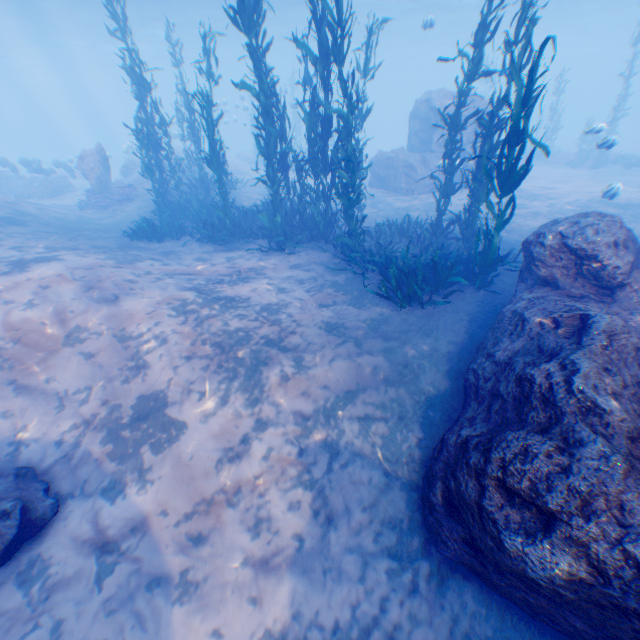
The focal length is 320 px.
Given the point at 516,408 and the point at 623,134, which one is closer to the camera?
the point at 516,408

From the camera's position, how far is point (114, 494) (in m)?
4.45

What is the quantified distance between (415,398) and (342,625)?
10.1 feet

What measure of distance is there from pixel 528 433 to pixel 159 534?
464cm

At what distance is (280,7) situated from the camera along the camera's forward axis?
29.7 metres

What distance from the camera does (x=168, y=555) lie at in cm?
399

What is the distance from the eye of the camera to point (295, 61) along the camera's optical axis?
5553 centimetres

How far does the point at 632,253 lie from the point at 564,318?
245cm

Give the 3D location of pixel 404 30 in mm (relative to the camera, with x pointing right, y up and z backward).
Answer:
(10397, 35622, -39375)

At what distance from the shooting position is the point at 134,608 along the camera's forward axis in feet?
12.1

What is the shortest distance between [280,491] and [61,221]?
1415cm

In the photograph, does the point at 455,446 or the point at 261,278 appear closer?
the point at 455,446

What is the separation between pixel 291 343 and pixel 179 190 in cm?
1080

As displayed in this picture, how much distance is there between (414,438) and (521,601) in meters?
2.07

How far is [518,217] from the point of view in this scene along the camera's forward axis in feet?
40.8

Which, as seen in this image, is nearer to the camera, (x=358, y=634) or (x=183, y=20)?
(x=358, y=634)

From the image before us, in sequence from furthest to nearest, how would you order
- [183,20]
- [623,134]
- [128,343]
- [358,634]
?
[623,134], [183,20], [128,343], [358,634]

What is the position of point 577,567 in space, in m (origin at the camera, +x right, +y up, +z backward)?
(2.26, -2.18, -2.81)

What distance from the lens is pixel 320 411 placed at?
16.9 feet

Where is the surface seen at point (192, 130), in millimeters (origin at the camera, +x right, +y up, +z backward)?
(-5061, 7523, -12703)

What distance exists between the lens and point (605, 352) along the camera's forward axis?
4.13 metres

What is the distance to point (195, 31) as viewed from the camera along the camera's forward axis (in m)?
35.7

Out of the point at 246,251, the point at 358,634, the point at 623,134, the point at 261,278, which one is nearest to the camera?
the point at 358,634
